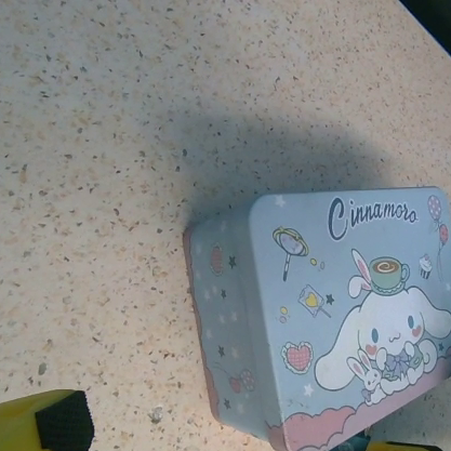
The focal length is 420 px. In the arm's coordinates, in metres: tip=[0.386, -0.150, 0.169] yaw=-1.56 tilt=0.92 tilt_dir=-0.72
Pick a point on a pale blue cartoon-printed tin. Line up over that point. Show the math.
Pale blue cartoon-printed tin: at (328, 296)
Where the gripper would land: (90, 365)
Error right in the picture ≈ 0.091 m
Error up in the picture ≈ 0.035 m
Picture right, in the arm's axes = (cos(yaw), sin(yaw)) = (cos(-1.56), sin(-1.56)) = (0.011, -1.000)
Picture up, in the arm's axes = (-sin(yaw), cos(yaw)) = (1.000, 0.011)
Move = error right · picture right + error up · picture up = 0.091 · (0.011, -1.000) + 0.035 · (1.000, 0.011) = (0.036, -0.091) m
Goal = tip + move = (0.386, -0.150) + (0.036, -0.091) = (0.422, -0.241) m
Length of the move = √(0.036² + (-0.091)²) = 0.098 m
Lined up before moving (within 0.02 m)? 0.098 ≥ 0.02, so no
